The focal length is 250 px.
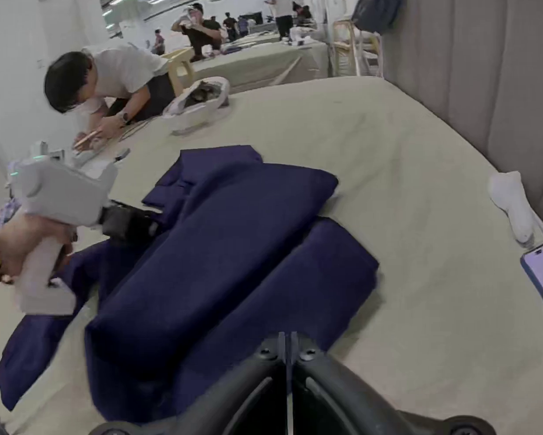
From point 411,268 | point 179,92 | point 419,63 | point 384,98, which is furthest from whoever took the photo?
point 179,92

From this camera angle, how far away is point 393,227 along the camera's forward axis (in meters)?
0.287

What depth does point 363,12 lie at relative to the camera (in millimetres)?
552

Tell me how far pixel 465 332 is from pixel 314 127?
0.478 metres

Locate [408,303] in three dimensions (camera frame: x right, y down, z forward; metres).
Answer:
(0.137, 0.086, 0.215)

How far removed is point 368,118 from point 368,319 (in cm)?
46.8

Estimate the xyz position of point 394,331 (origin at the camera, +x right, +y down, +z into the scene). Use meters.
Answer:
(0.115, 0.108, 0.200)

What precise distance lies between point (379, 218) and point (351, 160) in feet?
0.472

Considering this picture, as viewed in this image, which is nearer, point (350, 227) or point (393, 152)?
point (350, 227)

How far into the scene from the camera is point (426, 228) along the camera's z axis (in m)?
0.273

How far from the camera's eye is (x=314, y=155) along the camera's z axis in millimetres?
438

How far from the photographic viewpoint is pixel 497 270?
0.675 feet

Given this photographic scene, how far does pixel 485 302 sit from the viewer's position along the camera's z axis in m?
0.188

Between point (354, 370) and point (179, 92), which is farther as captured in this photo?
point (179, 92)

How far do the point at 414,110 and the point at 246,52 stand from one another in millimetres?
2021

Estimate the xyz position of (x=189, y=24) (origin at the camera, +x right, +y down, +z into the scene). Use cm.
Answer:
(-106.4, -242.0, 244.3)

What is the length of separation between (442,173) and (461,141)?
148 mm

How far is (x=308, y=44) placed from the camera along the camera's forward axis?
1.729m

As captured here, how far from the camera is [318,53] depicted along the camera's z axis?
1657 millimetres

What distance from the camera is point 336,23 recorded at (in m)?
2.078

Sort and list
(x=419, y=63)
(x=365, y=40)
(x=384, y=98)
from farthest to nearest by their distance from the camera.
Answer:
(x=365, y=40), (x=384, y=98), (x=419, y=63)

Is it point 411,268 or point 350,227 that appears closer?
point 411,268

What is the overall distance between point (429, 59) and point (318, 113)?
0.321 metres
